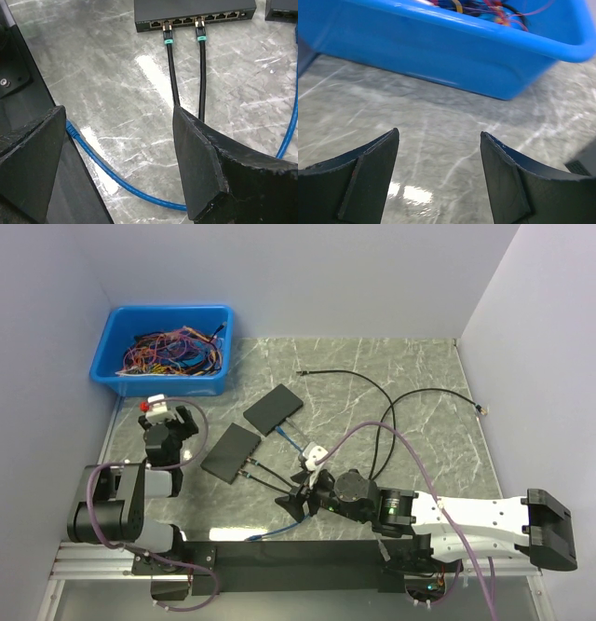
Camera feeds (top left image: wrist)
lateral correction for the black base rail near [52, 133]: left
